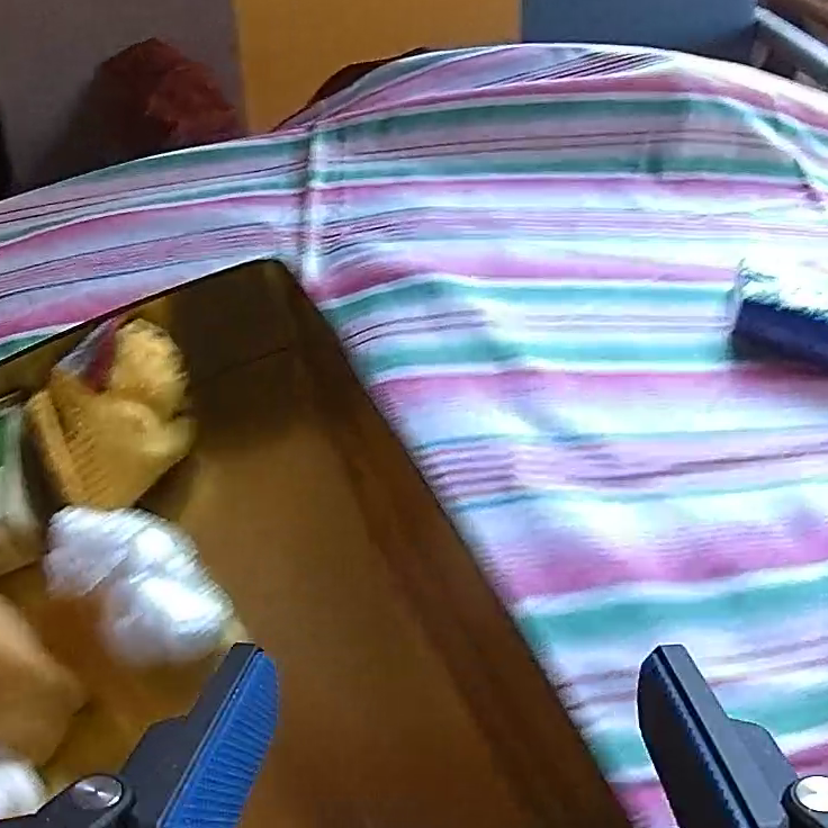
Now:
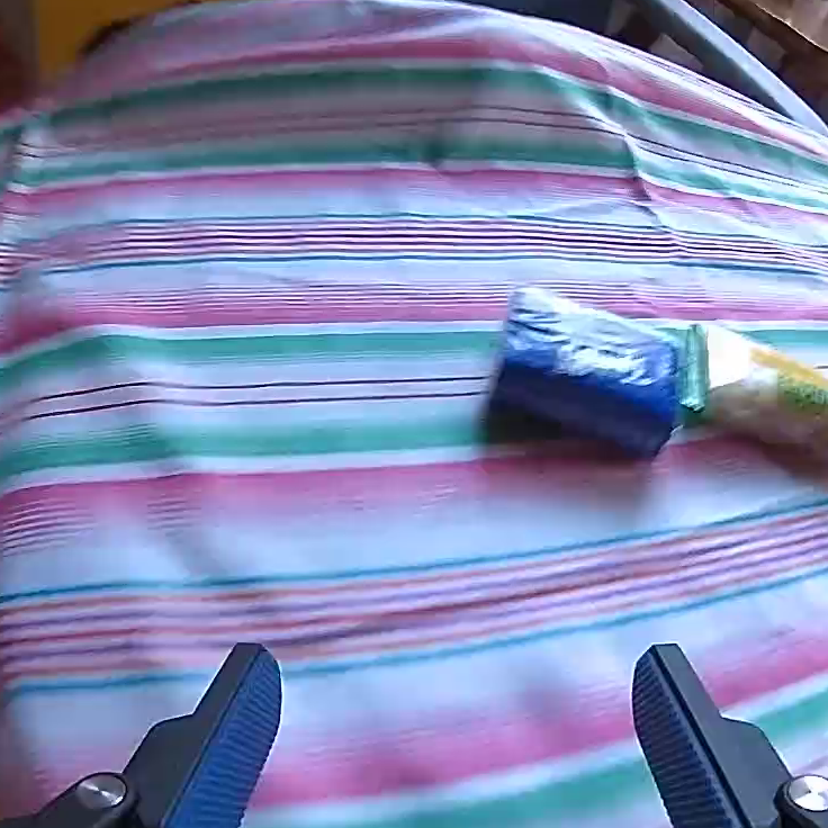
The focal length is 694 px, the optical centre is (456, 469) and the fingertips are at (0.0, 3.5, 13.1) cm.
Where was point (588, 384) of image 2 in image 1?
[803, 316]
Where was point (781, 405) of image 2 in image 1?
out of view
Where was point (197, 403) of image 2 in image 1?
[520, 327]
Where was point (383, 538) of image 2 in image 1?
[676, 416]
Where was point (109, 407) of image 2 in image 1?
[452, 327]
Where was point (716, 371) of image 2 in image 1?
out of view
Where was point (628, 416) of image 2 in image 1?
out of view
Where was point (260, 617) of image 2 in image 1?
[599, 460]
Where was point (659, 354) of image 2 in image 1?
out of view
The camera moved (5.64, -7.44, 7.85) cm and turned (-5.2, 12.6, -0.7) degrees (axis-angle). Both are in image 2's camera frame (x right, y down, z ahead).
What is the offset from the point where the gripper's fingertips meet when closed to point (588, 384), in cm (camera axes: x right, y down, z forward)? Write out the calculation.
In image 1: (803, 316)
Lens distortion: too large to triangulate
Depth by eye ≈ 25.8 cm
Right of the camera = (x - centre x) × depth / focal length = (588 - 456) × 25.8 / 694 = 4.9 cm
Down from the camera = (y - centre y) × depth / focal length = (384 - 469) × 25.8 / 694 = -3.2 cm
Offset = (right, down, depth) - fingertips = (4.9, -3.2, 25.8) - (0.0, 3.5, 13.1) = (4.9, -6.7, 12.7) cm
Would the fingertips close on that exact spot? no
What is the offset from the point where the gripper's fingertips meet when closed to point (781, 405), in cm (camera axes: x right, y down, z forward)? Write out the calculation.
In image 1: out of view, so can't triangulate
Depth by eye ≈ 28.5 cm
Right of the camera ≈ 14.5 cm
Down from the camera ≈ -2.9 cm
Offset = (right, down, depth) - fingertips = (14.5, -2.9, 28.5) - (0.0, 3.5, 13.1) = (14.5, -6.4, 15.4) cm
Would the fingertips close on that exact spot? no
